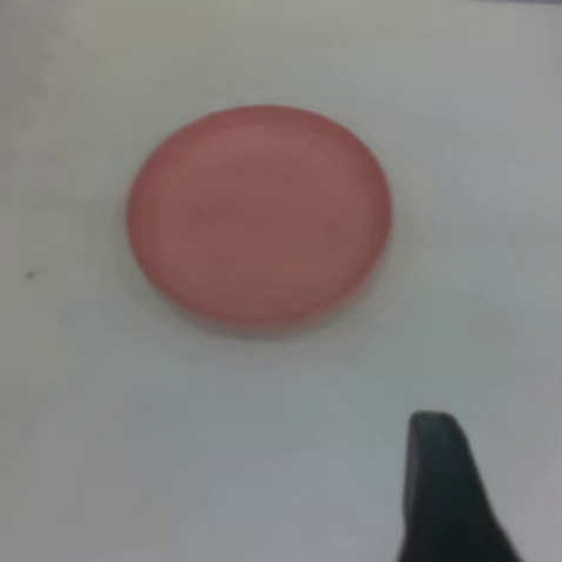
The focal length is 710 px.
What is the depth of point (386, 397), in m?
0.485
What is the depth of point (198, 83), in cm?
64.3
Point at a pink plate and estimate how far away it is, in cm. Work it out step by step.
Location: (258, 214)
Opposite edges: (127, 217), (391, 217)
Size in the image = 391 - 127 = 264 px
True size ≈ 20.4 cm
Depth = focal length · true size / size in the image = 710 · 20.4 / 264 = 54.9 cm
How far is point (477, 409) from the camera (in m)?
0.477
